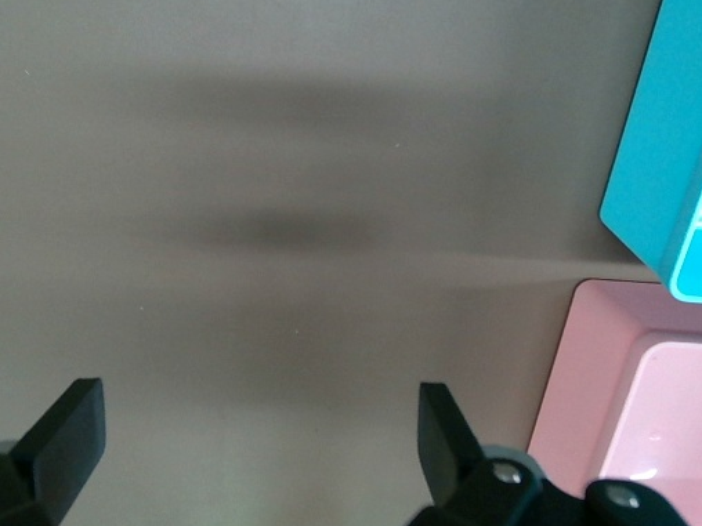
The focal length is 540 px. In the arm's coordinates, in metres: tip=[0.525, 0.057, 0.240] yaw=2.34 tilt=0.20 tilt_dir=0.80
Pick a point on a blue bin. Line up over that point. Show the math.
Blue bin: at (672, 205)
Going straight down, the gripper lands at: (280, 177)
Error right in the image ≈ 0.241 m
Error up in the image ≈ 0.000 m
Image right, in the arm's axes = (cos(yaw), sin(yaw)) = (cos(2.34), sin(2.34)) = (-0.696, 0.718)
Image up, in the arm's axes = (-sin(yaw), cos(yaw)) = (-0.718, -0.696)
Move = error right × image right + error up × image up = 0.241 × (-0.696, 0.718) + 0.000 × (-0.718, -0.696) = (-0.168, 0.173) m
Goal = tip + move = (0.525, 0.057) + (-0.168, 0.173) = (0.357, 0.230) m
Length of the move = √((-0.168)² + 0.173²) = 0.241 m
Lined up already (within 0.02 m)? 0.241 ≥ 0.02, so no
